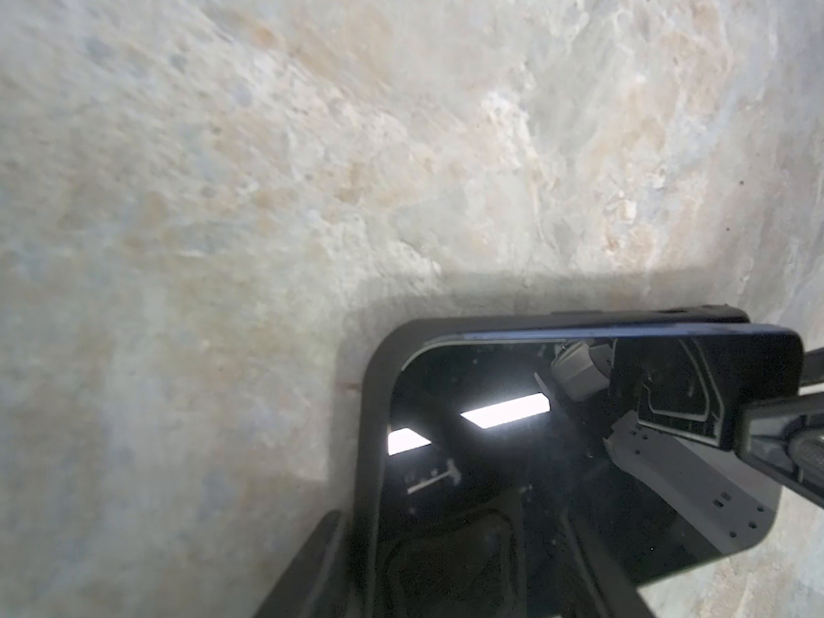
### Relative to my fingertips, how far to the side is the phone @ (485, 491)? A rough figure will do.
8 millimeters to the right, approximately.

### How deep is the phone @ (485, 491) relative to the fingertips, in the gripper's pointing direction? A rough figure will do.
The phone @ (485, 491): 14 millimeters.

